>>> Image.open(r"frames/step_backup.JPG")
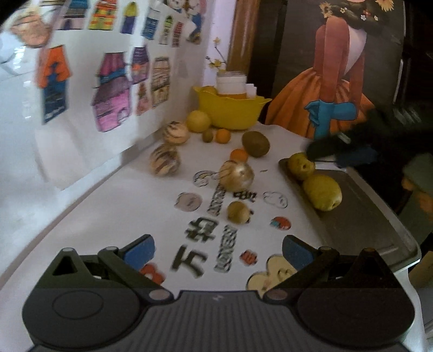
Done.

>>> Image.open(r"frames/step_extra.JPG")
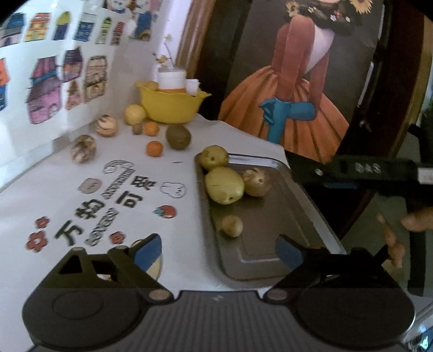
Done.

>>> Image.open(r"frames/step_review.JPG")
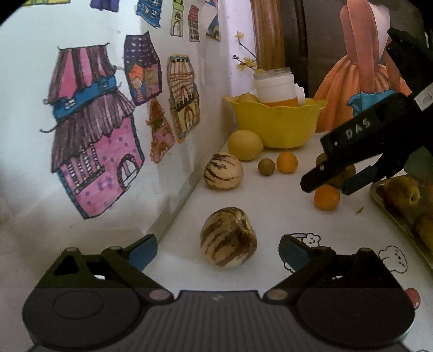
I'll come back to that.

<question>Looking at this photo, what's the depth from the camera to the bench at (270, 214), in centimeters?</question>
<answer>22.6</answer>
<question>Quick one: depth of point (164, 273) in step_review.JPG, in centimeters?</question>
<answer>16.2</answer>
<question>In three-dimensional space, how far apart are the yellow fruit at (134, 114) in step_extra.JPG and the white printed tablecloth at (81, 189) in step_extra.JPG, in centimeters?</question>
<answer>28.0</answer>
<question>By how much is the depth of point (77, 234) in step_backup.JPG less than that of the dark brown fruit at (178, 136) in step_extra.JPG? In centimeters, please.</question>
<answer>21.9</answer>
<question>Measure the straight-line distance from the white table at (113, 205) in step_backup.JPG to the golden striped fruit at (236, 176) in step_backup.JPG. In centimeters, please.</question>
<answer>17.0</answer>
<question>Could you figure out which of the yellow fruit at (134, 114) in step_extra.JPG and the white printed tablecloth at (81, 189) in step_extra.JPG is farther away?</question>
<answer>yellow fruit</answer>
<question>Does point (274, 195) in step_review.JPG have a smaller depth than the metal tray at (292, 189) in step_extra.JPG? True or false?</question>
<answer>True</answer>
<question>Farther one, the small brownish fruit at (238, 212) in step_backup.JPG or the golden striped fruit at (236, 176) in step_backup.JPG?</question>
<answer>golden striped fruit</answer>
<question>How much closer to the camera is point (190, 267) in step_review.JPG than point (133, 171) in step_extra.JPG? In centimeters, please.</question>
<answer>14.9</answer>
